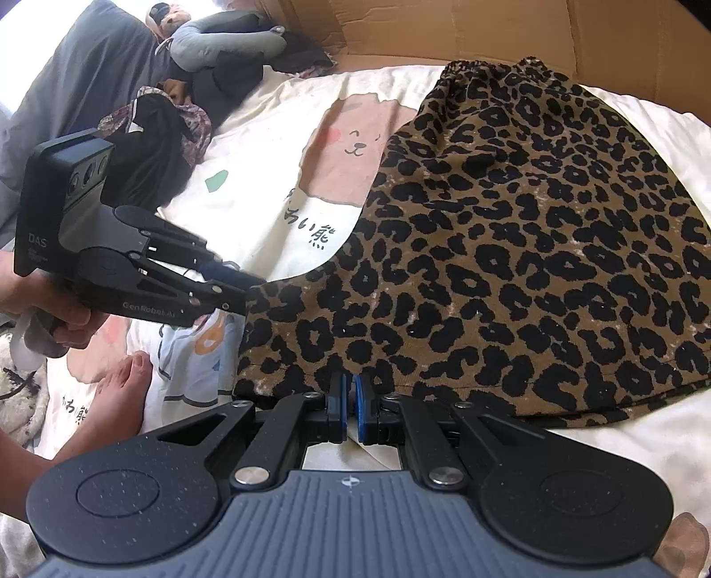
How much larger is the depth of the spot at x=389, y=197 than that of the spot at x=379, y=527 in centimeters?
The gap is 22.0 centimetres.

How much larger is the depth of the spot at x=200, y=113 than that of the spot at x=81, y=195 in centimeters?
The gap is 38.7 centimetres.

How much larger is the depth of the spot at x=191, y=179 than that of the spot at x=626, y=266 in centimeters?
The gap is 31.5 centimetres.

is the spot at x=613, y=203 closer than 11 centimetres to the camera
No

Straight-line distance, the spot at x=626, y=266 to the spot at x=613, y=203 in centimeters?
About 6.2 centimetres apart.

